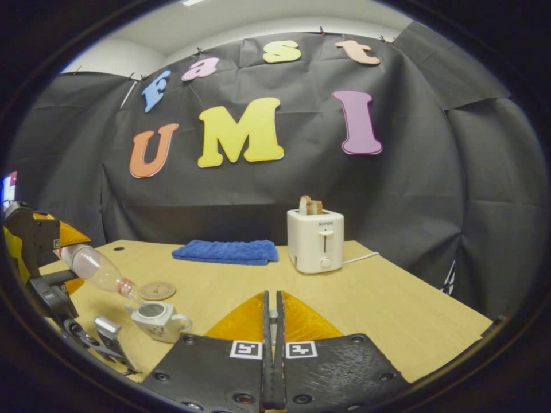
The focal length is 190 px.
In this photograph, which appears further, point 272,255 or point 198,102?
point 198,102

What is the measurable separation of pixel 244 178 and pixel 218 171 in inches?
4.74

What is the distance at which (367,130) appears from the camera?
60.5 centimetres

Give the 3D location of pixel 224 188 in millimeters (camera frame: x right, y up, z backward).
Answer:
(-201, 86, -736)

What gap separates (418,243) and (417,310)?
0.521 m

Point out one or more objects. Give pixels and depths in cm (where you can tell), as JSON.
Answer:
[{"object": "coaster", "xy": [157, 289], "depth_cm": 33.0}, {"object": "folded blue towel", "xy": [225, 252], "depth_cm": 61.5}, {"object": "wooden table", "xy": [394, 310], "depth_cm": 23.3}, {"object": "tilted bottle", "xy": [95, 267]}, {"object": "white toaster", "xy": [314, 241], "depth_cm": 43.7}, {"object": "teapot", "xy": [155, 318], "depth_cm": 16.6}]

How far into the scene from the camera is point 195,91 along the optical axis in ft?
2.477

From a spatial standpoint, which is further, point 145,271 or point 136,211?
point 136,211

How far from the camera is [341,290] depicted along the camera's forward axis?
0.343 metres

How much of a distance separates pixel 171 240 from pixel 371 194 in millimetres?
893

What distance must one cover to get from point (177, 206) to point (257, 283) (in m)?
0.575

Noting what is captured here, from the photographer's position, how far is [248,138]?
710mm

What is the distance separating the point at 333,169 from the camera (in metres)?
0.654

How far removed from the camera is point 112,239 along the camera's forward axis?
0.838 meters

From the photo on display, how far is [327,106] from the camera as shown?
25.13 inches

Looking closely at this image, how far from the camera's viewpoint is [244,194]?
2.373 ft

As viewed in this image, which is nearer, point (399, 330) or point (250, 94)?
point (399, 330)

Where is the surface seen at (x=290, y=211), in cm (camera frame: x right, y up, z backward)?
(5.1, -1.7, -65.2)
